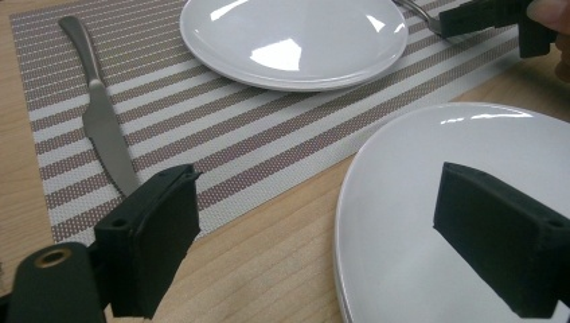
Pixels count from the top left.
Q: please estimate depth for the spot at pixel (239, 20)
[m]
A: 0.274 m
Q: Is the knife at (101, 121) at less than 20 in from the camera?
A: yes
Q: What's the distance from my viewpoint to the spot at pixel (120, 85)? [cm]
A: 22.4 cm
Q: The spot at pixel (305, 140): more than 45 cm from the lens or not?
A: no
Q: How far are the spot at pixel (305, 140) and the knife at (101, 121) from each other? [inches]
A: 5.5 in
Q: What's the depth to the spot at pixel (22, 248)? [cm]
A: 15.1 cm
